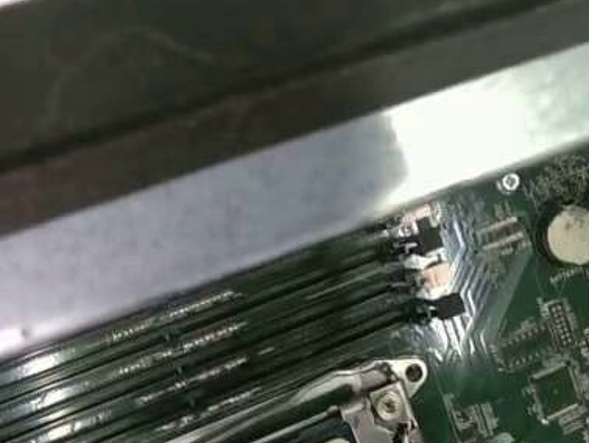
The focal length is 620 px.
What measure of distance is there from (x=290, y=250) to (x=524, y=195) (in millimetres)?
184

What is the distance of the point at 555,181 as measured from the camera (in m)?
0.208

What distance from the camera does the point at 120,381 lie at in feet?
0.591

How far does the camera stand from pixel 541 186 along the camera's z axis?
0.207 meters

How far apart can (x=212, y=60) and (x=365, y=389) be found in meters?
0.166

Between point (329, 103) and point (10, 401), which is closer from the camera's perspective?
point (329, 103)

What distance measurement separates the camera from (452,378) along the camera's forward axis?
7.76 inches

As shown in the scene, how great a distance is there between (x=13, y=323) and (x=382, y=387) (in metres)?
0.165

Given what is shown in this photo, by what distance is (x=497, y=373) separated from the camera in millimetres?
200

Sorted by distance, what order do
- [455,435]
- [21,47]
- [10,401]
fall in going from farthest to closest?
[455,435] → [10,401] → [21,47]

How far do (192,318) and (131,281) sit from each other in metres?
0.150

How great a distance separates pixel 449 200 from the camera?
0.201 metres

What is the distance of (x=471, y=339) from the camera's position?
19.9 cm

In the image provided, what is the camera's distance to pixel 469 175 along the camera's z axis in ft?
0.137

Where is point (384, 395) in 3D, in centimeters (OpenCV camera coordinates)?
(2.8, 5.4, 18.7)

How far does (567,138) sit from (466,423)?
0.174 m

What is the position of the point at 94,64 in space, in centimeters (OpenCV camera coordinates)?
(-1.2, -0.9, 3.7)

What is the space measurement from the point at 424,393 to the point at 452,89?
170 mm

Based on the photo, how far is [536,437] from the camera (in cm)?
20.1

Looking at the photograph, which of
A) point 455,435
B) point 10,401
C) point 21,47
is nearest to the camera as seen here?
point 21,47

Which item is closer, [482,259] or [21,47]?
[21,47]

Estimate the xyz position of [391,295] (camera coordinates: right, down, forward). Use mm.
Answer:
(31, 24, 193)

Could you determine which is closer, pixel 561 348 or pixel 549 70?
pixel 549 70
